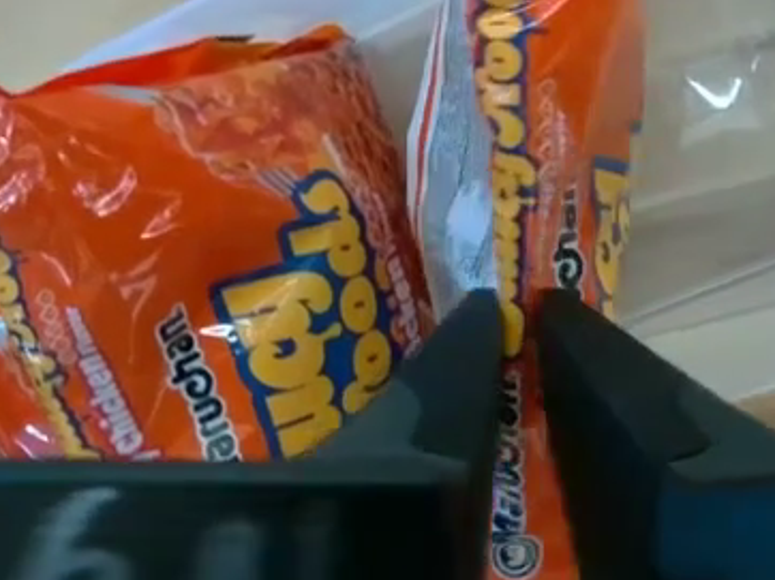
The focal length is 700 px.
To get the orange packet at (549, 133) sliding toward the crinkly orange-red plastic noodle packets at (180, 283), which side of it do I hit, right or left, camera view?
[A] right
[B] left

A

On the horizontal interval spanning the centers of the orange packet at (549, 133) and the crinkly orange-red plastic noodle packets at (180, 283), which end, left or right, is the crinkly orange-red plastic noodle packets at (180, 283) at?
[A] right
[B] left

B

